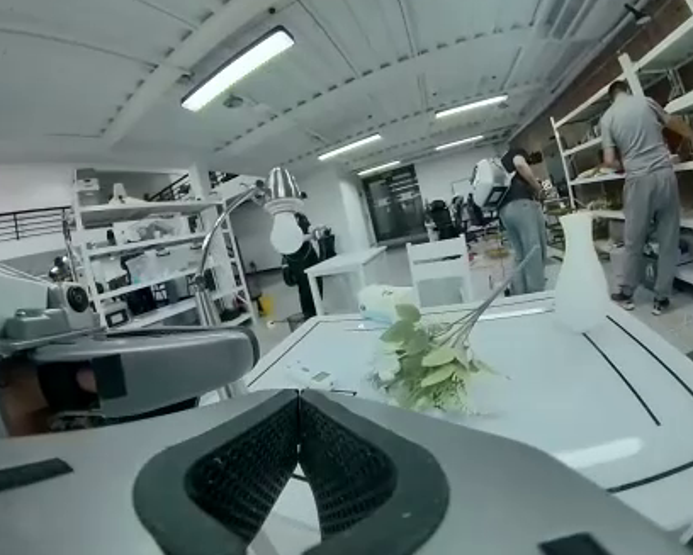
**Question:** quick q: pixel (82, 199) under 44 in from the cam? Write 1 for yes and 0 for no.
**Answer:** 0

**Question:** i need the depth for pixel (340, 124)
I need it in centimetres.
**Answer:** 411.5 cm

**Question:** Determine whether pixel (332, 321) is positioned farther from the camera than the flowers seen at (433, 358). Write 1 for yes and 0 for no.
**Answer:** 1

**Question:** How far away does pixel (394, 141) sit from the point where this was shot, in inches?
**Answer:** 192.9 in

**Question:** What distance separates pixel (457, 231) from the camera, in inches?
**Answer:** 188.4 in

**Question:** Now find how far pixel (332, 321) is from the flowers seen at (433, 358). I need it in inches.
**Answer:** 19.8 in

